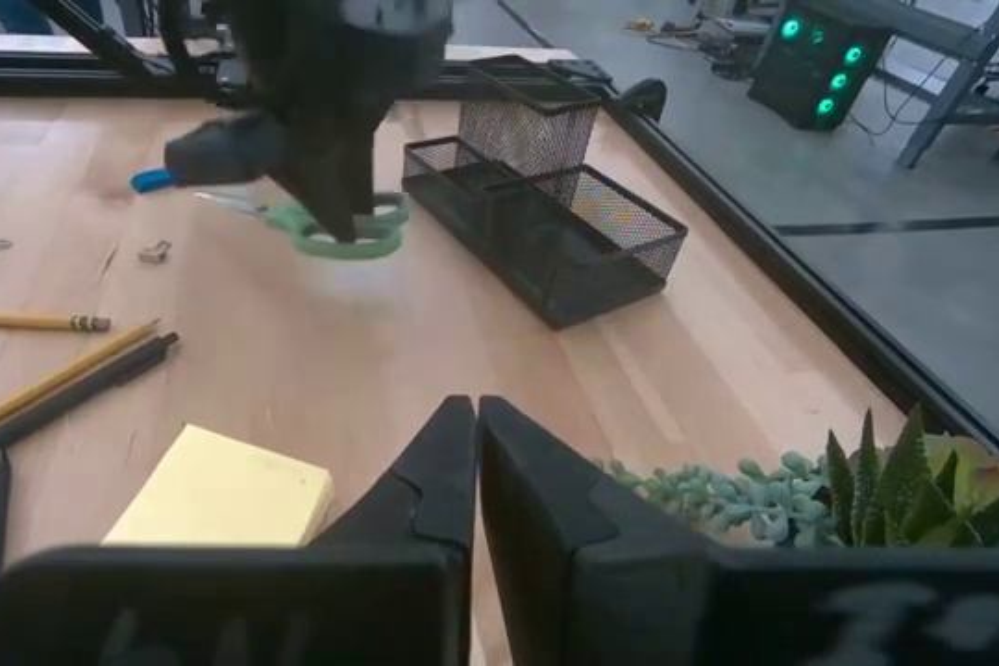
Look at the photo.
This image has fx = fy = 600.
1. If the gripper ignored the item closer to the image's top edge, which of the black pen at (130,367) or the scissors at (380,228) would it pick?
the black pen
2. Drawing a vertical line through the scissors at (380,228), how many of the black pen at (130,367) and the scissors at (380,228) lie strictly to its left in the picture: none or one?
one
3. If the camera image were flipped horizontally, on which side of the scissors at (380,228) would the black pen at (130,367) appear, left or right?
right
